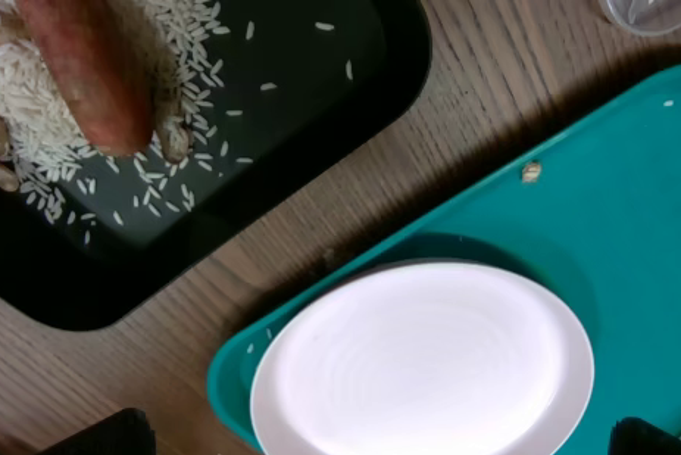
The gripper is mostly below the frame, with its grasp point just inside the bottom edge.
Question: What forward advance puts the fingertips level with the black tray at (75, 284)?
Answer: 11.1 cm

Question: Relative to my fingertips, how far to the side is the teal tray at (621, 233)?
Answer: right: 12.2 cm

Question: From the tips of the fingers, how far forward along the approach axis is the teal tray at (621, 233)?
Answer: 15.4 cm

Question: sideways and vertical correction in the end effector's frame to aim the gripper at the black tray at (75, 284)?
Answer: left: 13.3 cm, down: 2.6 cm

